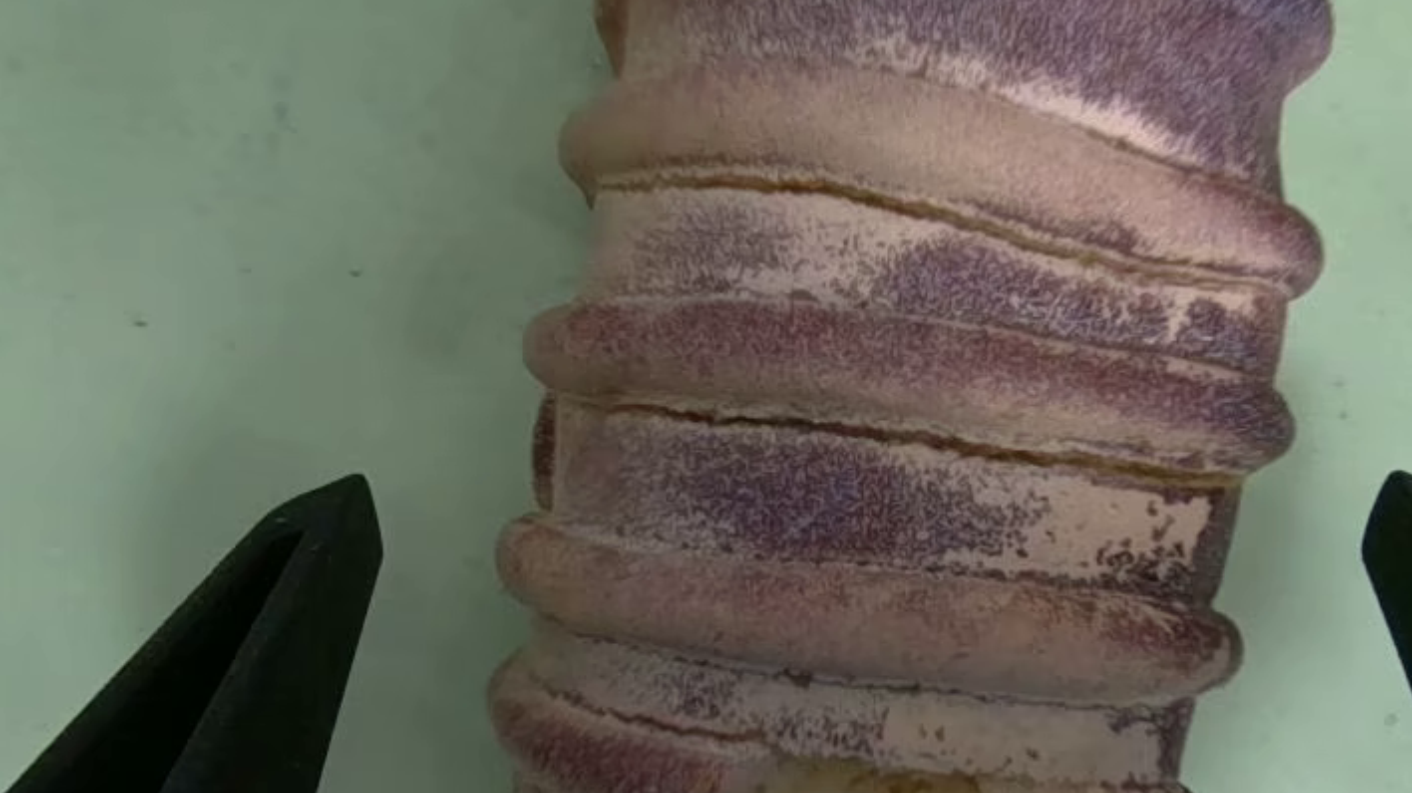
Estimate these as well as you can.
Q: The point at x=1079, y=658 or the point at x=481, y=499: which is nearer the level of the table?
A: The point at x=481, y=499 is lower.
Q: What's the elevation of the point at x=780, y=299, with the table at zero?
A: It's 3.2 cm up.
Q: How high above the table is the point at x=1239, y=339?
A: Its height is 2.8 cm.
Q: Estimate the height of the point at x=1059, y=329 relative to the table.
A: Its height is 3.3 cm.
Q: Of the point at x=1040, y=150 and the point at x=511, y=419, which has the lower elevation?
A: It's the point at x=511, y=419.
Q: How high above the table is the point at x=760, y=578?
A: Its height is 3.6 cm.
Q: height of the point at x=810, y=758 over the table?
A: Its height is 3.6 cm.
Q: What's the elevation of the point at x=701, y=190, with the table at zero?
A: It's 2.8 cm up.
